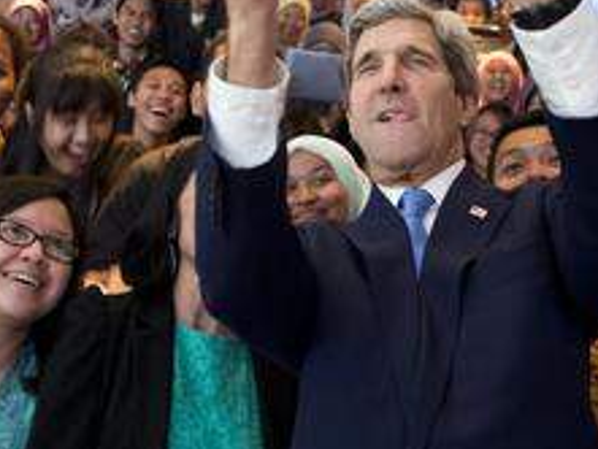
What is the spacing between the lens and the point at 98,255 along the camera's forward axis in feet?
8.82

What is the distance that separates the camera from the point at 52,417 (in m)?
2.04

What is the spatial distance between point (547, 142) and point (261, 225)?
141cm

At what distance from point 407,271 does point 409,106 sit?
220mm

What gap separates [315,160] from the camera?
2.41 meters

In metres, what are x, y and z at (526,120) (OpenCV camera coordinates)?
(0.57, -0.26, 2.77)

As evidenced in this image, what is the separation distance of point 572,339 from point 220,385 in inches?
34.9

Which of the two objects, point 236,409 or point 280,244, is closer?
point 280,244

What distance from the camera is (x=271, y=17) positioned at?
4.32 ft

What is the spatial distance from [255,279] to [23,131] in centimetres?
212

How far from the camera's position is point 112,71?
132 inches

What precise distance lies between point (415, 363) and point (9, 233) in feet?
3.57

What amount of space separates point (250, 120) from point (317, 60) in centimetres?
331

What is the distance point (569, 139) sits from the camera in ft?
3.99

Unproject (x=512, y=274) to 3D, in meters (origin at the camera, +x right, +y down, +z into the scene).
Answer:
(0.26, 0.06, 1.35)

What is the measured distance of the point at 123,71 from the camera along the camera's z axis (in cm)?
537

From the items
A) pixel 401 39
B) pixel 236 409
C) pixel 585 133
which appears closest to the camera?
pixel 585 133

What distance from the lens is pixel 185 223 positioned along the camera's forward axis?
7.19 feet

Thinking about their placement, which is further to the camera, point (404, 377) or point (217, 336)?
point (217, 336)

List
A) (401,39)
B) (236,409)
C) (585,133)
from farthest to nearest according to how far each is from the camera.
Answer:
(236,409) > (401,39) > (585,133)

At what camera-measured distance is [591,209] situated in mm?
1237

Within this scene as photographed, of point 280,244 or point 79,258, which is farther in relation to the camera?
point 79,258

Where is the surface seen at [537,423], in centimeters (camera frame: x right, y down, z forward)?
(27, 22, 129)
